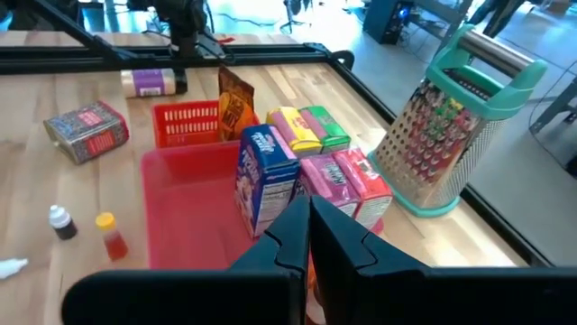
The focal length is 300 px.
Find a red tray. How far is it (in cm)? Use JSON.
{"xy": [199, 238], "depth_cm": 36.2}
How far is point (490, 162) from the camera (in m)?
2.044
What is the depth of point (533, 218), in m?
1.707
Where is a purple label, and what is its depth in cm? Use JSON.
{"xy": [149, 80], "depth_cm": 52.3}
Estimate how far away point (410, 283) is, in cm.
3.8
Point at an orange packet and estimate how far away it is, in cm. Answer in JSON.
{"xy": [235, 89], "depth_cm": 43.0}
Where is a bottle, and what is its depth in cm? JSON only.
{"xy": [117, 248], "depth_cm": 31.7}
